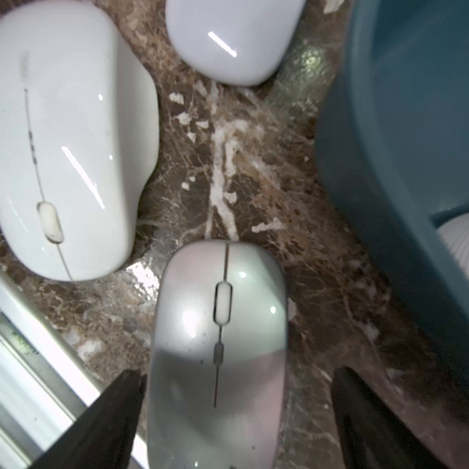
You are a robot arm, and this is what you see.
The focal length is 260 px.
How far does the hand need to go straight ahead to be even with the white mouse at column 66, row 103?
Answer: 4.1 cm
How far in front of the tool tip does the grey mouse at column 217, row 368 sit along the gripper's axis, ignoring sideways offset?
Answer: 0.8 cm
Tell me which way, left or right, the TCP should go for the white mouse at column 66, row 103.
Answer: left
